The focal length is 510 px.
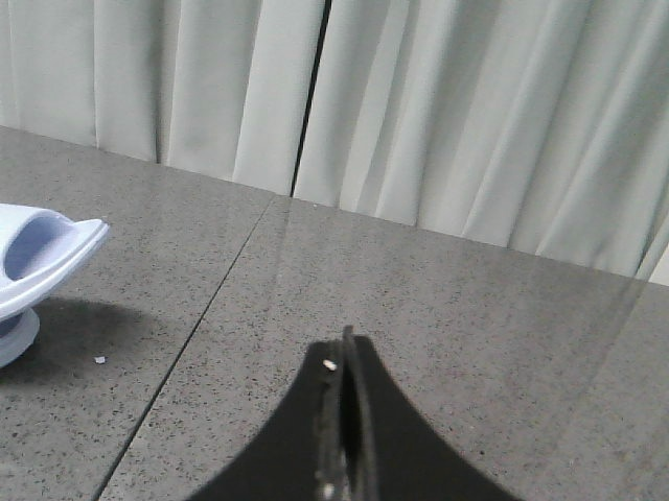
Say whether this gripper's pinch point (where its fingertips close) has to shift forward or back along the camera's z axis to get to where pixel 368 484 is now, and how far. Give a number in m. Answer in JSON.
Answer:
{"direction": "back", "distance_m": 0.052}

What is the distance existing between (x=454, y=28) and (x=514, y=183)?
22.4 centimetres

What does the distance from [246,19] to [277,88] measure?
0.310ft

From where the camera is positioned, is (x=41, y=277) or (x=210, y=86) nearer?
(x=41, y=277)

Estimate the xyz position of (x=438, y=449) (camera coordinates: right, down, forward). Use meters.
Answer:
(0.015, 0.029, 0.072)

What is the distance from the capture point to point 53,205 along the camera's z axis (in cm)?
57.8

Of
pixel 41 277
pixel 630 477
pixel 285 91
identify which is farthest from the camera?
pixel 285 91

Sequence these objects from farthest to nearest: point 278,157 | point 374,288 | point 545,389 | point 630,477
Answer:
point 278,157 > point 374,288 > point 545,389 > point 630,477

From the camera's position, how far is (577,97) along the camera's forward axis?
67.4cm

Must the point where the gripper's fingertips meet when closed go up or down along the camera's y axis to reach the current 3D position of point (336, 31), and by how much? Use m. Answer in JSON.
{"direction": "up", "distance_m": 0.288}

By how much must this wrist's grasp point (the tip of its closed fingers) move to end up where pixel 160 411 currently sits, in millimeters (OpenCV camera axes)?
(-118, 85, 232)

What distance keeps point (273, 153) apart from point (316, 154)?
0.061m

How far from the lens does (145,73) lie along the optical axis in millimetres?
696

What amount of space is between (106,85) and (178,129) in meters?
0.107

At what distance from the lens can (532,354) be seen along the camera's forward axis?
0.514m

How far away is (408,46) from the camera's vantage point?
25.97 inches

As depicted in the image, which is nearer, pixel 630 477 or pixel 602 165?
pixel 630 477

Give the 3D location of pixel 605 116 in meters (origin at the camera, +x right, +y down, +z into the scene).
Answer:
(0.355, -0.158, 0.672)

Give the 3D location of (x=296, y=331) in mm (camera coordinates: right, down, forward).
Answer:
(-31, 84, 463)

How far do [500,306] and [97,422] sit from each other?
1.420 feet

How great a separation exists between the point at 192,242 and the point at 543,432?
38.7 centimetres

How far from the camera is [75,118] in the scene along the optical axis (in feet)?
2.419

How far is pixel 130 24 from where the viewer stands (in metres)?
0.662

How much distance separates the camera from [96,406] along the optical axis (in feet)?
1.120

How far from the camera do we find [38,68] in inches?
27.87

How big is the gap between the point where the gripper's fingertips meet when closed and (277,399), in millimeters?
282

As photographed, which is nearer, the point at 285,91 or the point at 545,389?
the point at 545,389
